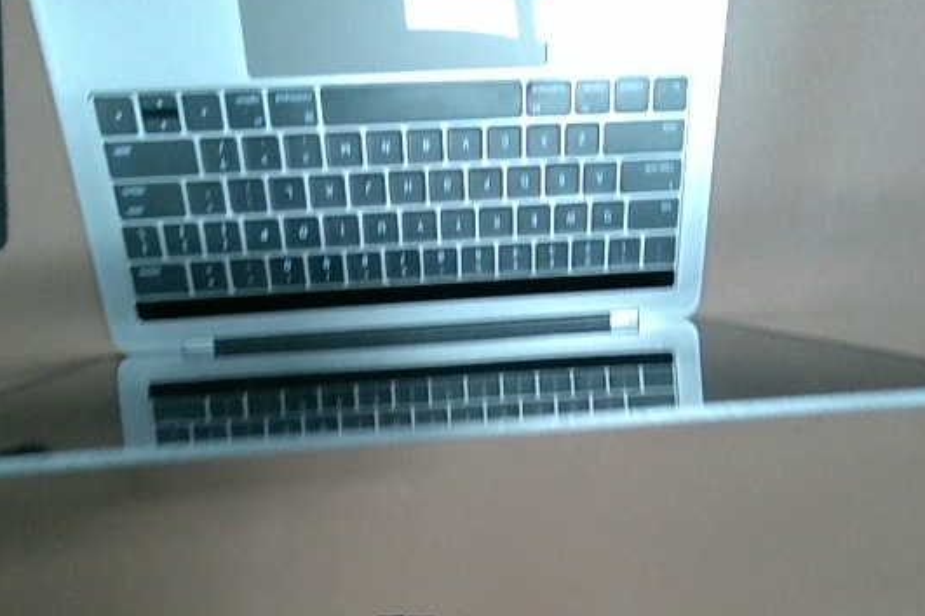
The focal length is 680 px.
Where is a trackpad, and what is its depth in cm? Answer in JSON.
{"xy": [305, 25], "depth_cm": 29.2}
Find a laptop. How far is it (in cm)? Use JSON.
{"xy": [340, 176], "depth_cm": 31.6}
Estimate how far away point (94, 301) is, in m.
0.330
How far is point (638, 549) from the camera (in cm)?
41.7
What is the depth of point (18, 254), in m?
0.319
